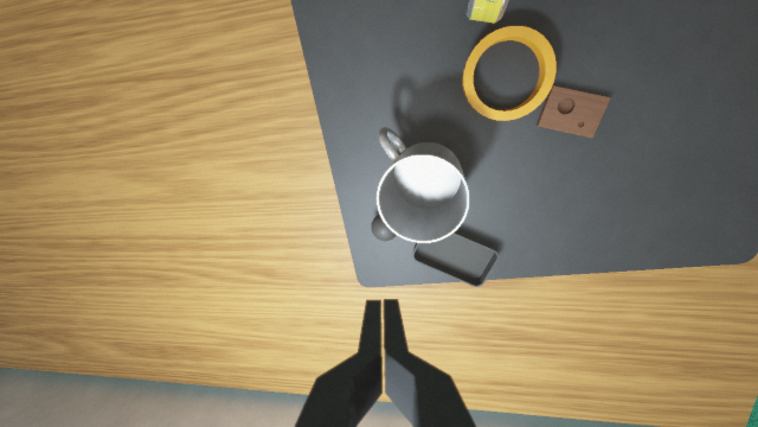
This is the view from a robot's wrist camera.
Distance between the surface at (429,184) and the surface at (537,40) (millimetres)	199
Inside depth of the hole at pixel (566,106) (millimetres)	8
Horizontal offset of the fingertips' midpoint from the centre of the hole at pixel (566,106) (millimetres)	178
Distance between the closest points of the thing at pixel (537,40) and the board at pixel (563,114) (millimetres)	5
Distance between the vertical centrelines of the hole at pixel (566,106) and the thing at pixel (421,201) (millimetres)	180
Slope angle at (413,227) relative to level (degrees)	90
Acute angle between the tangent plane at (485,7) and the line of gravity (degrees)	30
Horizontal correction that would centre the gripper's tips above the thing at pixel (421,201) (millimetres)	14
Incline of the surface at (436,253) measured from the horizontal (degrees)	0
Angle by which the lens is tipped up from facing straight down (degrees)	23
